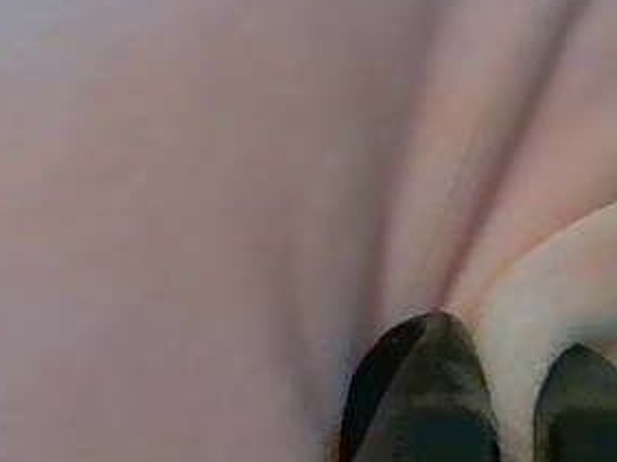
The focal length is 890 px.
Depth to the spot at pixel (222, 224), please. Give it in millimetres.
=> 99 millimetres
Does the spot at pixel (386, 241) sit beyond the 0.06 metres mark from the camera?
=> yes
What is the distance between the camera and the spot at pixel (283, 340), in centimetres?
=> 9.5 centimetres
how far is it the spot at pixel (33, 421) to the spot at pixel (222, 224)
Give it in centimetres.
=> 2.8 centimetres
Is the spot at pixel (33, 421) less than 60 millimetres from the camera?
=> no
